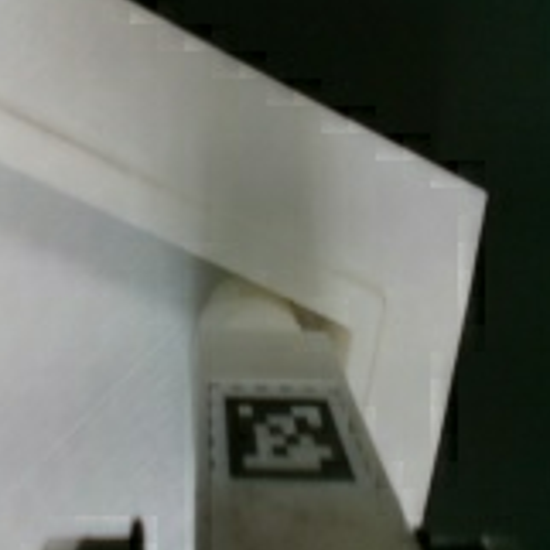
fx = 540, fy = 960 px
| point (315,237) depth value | 13.0 centimeters |
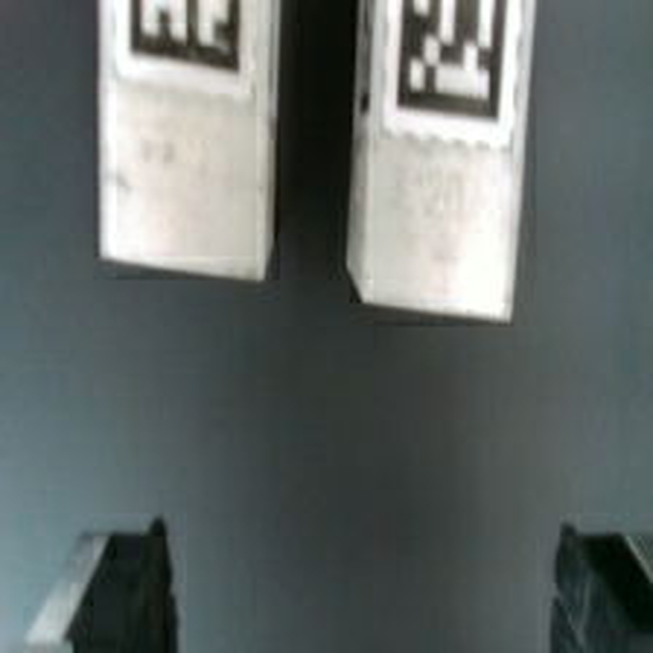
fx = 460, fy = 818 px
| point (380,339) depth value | 12.3 centimeters |
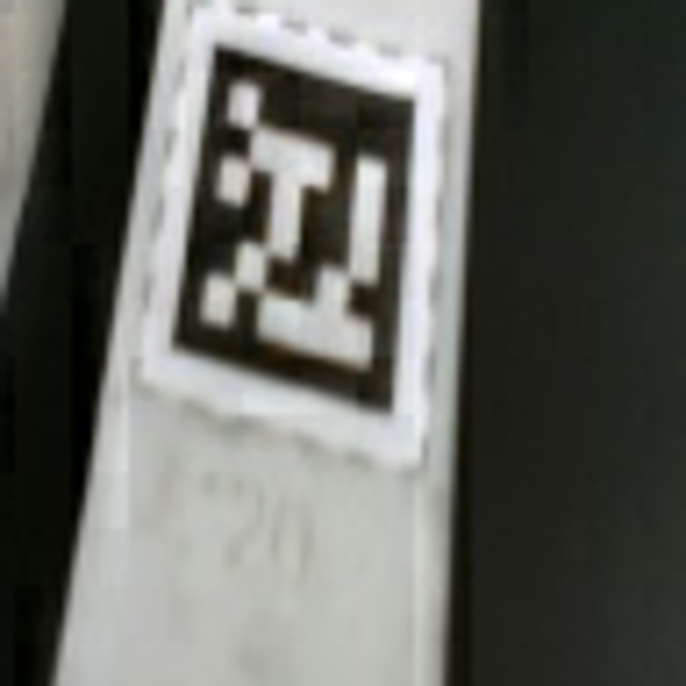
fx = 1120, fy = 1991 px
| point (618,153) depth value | 14.8 centimeters |
